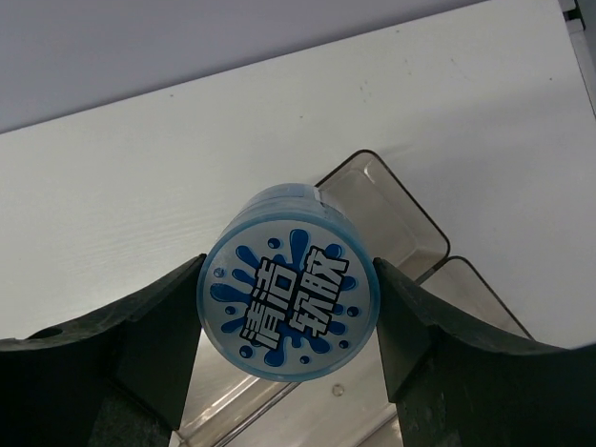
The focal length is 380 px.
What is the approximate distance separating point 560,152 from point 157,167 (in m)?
0.295

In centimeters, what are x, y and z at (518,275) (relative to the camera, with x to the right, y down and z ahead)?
(15.9, 3.8, 26.5)

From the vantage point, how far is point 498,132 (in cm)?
27.0

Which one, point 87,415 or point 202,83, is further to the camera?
point 202,83

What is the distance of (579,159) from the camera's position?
10.52 inches

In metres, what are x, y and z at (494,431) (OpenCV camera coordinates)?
(0.031, 0.032, 0.058)

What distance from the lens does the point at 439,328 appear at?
0.080 metres

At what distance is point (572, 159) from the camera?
26.7 cm

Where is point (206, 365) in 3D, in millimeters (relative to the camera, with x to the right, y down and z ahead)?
(-65, 102, 269)

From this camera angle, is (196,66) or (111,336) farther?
(196,66)

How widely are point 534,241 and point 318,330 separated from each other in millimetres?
215

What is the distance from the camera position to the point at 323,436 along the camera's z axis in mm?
265

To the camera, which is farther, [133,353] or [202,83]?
[202,83]

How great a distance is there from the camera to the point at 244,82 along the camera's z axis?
10.84 inches

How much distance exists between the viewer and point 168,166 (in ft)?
0.899

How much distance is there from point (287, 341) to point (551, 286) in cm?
23.0

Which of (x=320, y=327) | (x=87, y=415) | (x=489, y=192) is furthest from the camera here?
(x=489, y=192)

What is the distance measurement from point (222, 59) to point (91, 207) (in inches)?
5.69

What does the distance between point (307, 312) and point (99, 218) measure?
0.690 ft

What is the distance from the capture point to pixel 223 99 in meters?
0.275

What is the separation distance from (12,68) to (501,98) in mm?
360

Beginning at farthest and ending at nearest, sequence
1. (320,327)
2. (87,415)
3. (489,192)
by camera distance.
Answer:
(489,192)
(320,327)
(87,415)

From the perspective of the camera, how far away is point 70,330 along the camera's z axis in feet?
0.257
